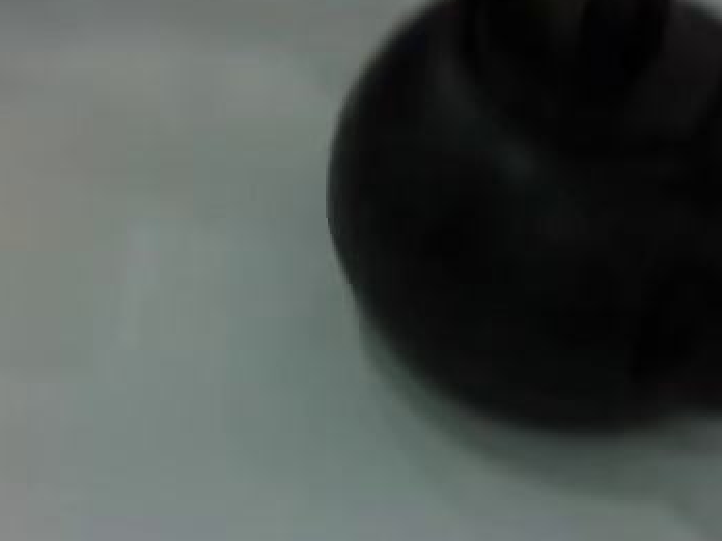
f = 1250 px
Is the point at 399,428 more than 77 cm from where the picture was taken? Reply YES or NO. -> NO
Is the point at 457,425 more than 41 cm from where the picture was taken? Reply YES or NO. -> NO
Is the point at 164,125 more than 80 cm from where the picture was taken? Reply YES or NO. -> NO
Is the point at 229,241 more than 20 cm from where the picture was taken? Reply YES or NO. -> YES
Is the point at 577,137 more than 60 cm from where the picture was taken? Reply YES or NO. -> NO
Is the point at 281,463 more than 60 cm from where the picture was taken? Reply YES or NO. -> NO
